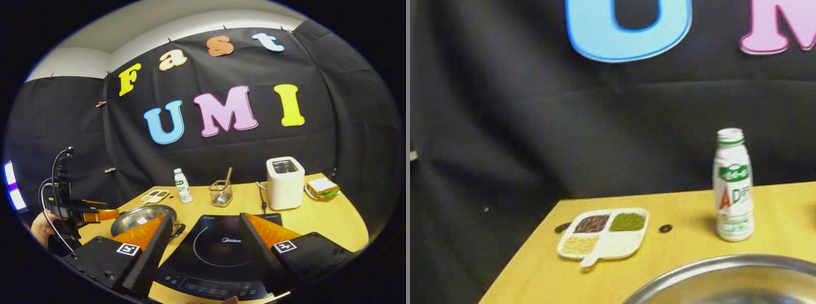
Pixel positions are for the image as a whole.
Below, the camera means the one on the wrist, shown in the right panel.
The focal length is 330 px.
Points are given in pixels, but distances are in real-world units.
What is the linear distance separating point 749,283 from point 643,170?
518 mm

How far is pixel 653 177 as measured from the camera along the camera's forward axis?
2.687 feet

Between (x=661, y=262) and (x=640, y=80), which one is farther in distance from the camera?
(x=640, y=80)

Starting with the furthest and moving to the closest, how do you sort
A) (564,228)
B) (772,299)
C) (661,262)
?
1. (564,228)
2. (661,262)
3. (772,299)

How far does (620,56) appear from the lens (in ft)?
2.41

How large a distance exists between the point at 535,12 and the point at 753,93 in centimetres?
59.5

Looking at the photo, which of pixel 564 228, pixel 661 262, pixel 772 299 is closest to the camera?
pixel 772 299

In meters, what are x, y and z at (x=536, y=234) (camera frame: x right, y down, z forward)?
(-0.177, 0.194, 0.669)

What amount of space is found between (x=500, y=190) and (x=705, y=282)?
69.9 cm

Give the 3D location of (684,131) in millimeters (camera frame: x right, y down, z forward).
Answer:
(175, -60, 772)

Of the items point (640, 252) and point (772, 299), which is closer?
point (772, 299)

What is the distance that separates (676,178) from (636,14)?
18.89 inches

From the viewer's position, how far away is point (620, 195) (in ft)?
2.76

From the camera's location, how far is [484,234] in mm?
918

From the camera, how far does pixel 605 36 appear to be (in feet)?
2.38

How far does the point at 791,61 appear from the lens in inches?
26.15

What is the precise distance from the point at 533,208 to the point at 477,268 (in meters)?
0.29

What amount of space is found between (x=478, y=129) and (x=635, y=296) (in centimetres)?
69.6

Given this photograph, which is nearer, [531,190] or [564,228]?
[564,228]

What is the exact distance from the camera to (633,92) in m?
0.76

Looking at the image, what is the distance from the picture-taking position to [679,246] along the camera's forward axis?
1.703 ft

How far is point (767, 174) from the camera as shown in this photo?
76.8cm

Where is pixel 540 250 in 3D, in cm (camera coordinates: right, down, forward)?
(-15.5, 21.1, 60.0)
